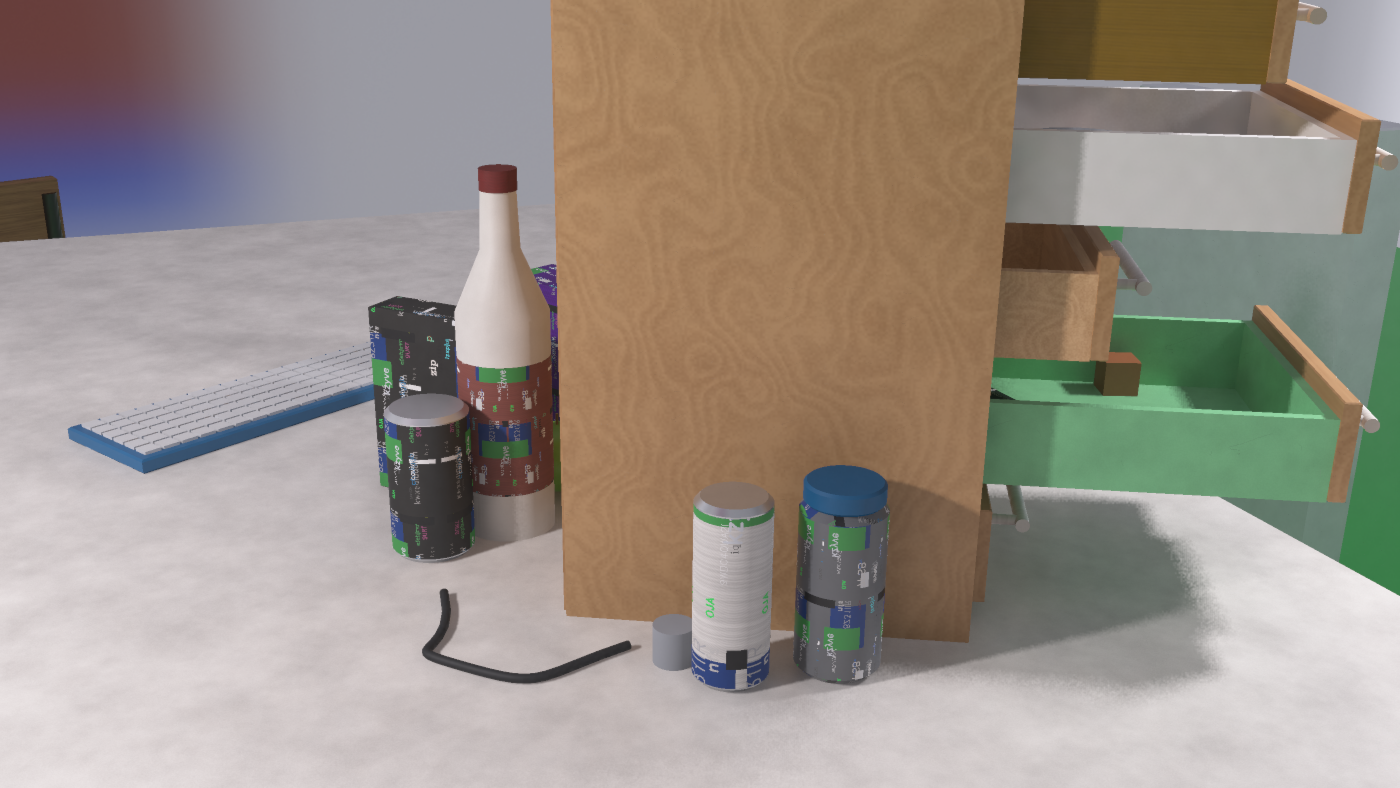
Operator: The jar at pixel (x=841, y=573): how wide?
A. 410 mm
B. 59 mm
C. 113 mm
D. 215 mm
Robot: B
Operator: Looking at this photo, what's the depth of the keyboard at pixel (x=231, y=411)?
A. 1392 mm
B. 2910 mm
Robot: A
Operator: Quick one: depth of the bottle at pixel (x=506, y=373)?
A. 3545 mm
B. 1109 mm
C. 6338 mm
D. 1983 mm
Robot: B
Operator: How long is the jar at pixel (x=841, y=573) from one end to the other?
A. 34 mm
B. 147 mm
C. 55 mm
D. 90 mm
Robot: B
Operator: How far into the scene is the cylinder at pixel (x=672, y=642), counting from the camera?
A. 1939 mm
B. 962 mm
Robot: B
